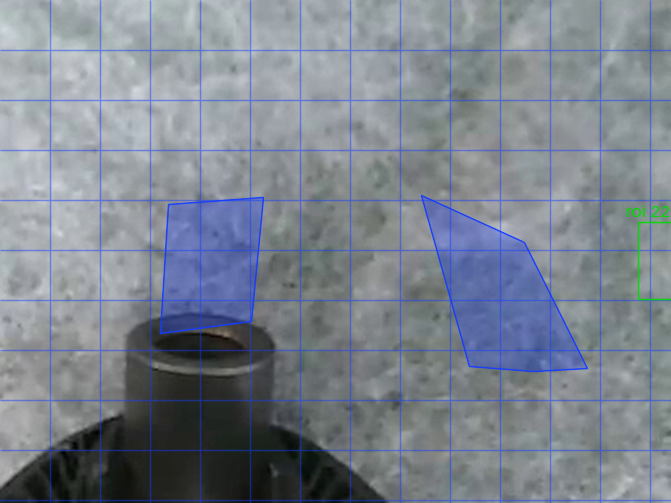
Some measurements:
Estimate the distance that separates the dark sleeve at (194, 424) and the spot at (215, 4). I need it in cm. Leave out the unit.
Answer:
5.5
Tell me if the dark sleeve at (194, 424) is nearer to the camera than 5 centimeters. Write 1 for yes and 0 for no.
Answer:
0
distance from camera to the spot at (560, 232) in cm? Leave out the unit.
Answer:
12.8
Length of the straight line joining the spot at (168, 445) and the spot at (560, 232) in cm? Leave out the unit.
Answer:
6.2
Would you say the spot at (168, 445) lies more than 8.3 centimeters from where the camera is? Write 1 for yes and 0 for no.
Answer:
1
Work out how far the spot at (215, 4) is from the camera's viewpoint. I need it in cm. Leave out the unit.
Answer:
11.7
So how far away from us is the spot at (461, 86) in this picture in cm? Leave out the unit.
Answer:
12.2
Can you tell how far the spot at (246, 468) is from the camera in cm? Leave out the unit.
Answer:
11.0
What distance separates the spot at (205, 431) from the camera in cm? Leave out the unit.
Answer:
10.5
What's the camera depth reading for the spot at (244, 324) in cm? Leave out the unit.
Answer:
12.1
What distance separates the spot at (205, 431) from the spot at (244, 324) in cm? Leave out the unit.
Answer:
2.0
